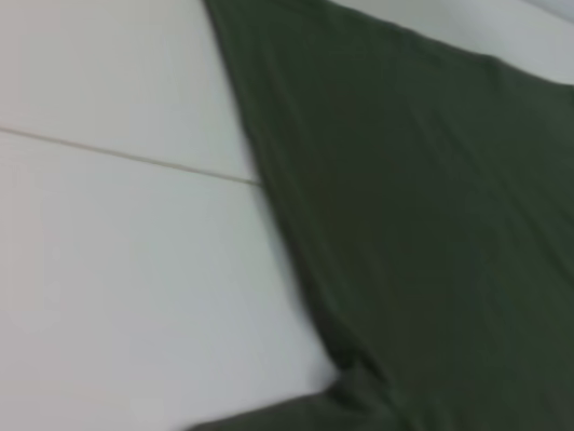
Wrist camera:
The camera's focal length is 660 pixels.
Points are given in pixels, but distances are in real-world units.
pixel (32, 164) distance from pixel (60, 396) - 127 millimeters
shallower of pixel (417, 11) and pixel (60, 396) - pixel (60, 396)
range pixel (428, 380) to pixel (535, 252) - 204 millimeters
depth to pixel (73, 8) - 436 millimeters
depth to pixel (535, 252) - 496 millimeters
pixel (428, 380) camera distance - 334 millimeters
